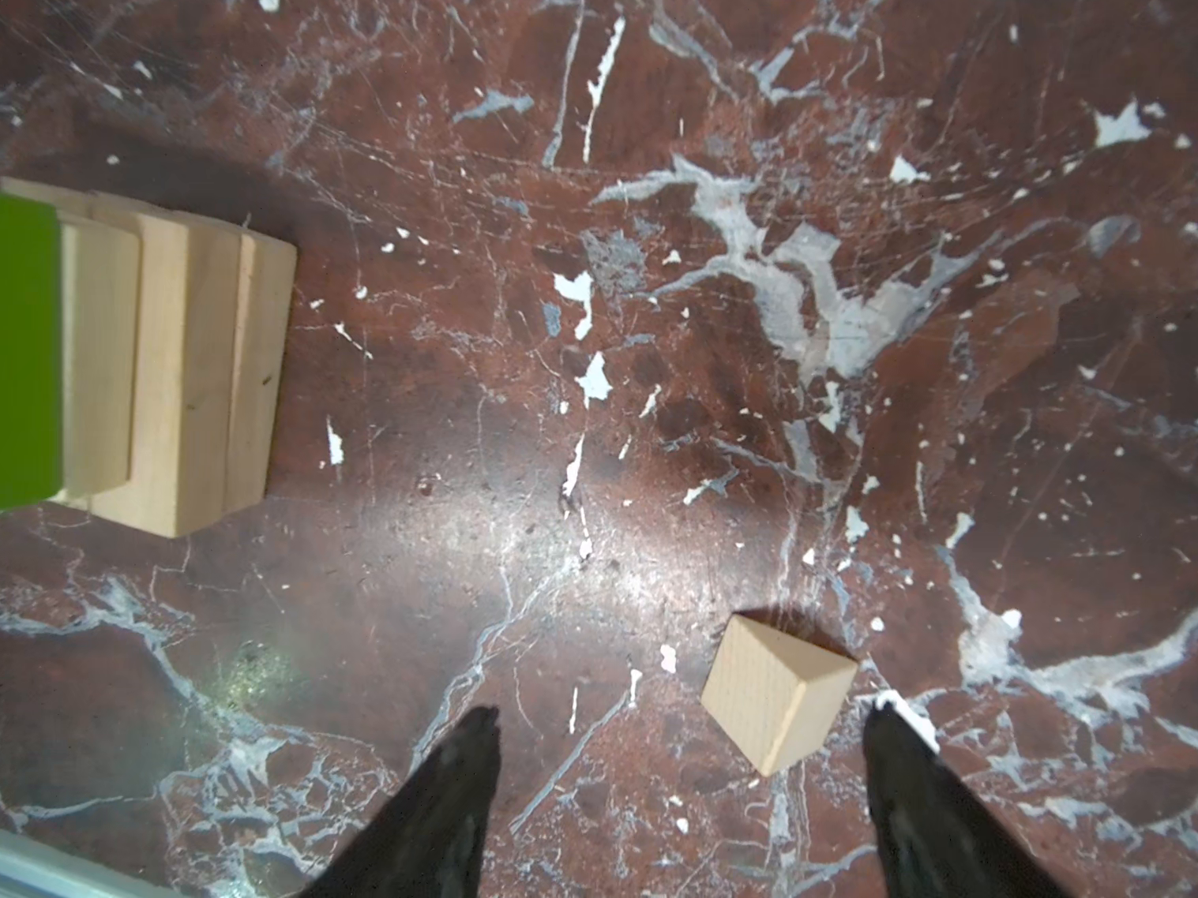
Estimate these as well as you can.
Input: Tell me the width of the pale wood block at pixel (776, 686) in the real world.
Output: approximately 37 mm
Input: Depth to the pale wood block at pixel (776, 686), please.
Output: approximately 145 mm
